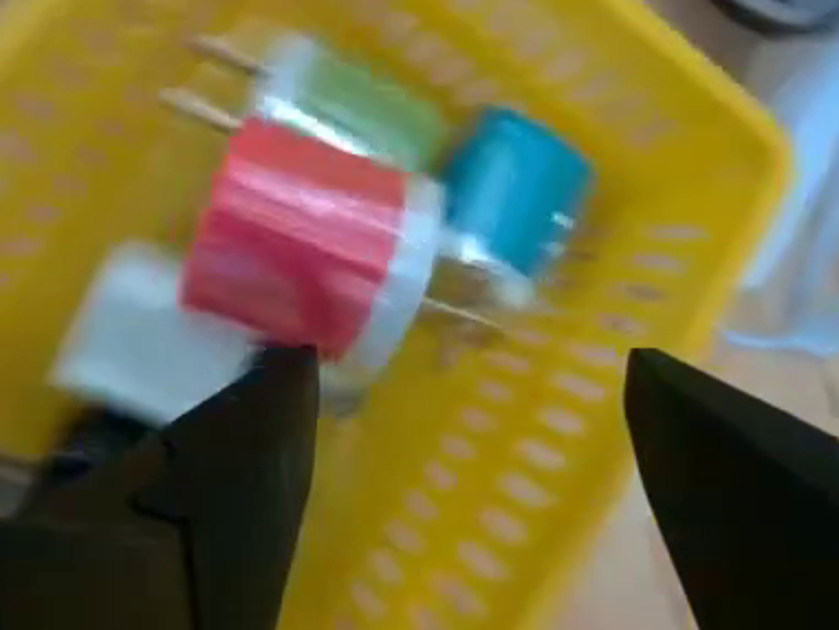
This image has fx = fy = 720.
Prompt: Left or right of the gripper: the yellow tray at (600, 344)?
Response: right

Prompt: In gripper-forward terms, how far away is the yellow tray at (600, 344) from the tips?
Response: 2.4 cm

